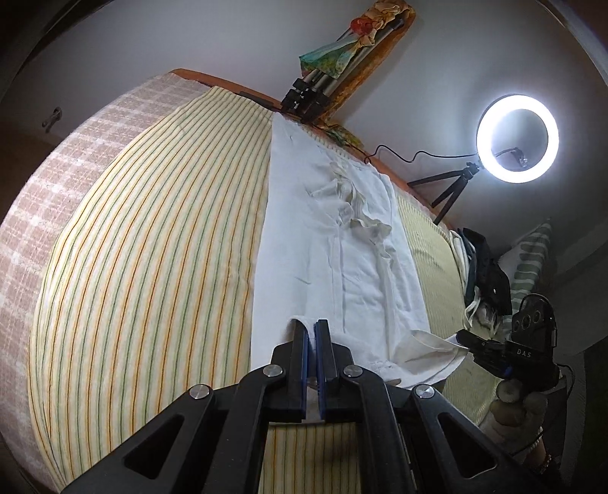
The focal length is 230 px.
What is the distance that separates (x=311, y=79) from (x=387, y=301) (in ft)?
1.32

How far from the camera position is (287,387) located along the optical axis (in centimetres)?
7.3

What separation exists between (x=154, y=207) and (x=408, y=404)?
0.22 m

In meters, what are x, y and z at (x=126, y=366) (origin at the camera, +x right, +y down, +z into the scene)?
(-0.120, 0.070, 0.108)

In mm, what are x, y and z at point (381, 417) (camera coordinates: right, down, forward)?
(21, 45, 54)

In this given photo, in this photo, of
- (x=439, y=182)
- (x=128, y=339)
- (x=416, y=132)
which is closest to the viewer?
(x=128, y=339)

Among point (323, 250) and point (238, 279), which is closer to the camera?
point (238, 279)

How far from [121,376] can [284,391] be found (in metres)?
0.12

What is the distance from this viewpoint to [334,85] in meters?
0.34

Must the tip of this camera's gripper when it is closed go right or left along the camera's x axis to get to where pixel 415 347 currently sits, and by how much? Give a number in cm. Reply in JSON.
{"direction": "right", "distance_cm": 10.6}

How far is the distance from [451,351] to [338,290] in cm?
14.0

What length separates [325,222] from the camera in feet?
0.87

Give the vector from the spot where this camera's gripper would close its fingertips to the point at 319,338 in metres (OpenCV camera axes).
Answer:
(0.006, 0.000, -0.027)

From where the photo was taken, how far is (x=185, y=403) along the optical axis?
0.186 ft

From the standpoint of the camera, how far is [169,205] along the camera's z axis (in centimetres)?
17.9

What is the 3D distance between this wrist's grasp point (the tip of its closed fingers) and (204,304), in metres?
0.08

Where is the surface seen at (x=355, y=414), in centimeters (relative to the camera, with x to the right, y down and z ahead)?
(1.6, 5.0, 6.4)

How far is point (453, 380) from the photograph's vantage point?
11.45 inches

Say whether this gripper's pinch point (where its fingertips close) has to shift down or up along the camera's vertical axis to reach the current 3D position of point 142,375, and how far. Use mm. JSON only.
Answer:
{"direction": "down", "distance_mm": 41}

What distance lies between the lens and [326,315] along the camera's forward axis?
21.0cm

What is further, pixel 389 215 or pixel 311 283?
pixel 389 215

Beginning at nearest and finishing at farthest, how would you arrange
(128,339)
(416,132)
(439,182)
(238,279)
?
(128,339), (238,279), (416,132), (439,182)

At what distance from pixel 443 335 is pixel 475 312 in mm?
232

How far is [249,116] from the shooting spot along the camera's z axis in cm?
31.2

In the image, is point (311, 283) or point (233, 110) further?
point (233, 110)

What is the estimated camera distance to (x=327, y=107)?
0.38 m

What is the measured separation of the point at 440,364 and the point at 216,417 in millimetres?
213
